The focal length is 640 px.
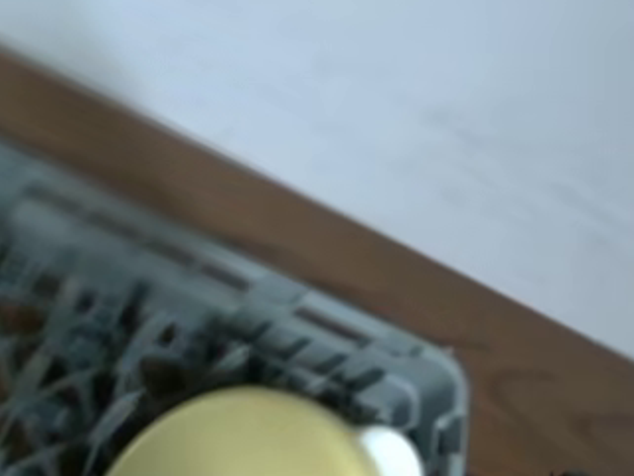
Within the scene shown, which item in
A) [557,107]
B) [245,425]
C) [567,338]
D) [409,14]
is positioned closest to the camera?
[245,425]

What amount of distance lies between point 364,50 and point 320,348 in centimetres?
21.8

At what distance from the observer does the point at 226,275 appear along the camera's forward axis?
0.427 meters

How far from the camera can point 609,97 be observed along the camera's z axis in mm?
482

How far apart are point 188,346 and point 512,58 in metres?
0.304

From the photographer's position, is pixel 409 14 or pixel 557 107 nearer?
pixel 409 14

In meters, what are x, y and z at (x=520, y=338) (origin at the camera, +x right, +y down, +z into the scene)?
(0.199, 0.101, 0.650)

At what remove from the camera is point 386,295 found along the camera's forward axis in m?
0.593

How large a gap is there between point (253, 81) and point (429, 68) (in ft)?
0.444

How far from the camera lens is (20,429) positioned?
372 mm

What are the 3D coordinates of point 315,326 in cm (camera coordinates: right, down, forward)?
(-0.2, 6.2, 44.3)

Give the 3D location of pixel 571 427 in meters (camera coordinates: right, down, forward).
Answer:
(0.241, 0.181, 0.623)

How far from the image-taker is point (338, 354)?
0.463 meters

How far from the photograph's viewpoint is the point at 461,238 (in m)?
0.616

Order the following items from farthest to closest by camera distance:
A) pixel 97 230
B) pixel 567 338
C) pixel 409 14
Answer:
1. pixel 567 338
2. pixel 409 14
3. pixel 97 230

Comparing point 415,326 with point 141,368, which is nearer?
point 141,368

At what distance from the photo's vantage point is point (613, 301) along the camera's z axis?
647 millimetres

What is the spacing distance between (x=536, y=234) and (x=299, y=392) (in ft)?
0.878

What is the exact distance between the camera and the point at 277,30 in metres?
0.480

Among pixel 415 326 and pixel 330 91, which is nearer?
pixel 330 91

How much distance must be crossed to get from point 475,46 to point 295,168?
0.611 feet

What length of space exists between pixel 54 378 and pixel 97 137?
0.216 m

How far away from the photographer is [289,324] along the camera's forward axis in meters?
0.443
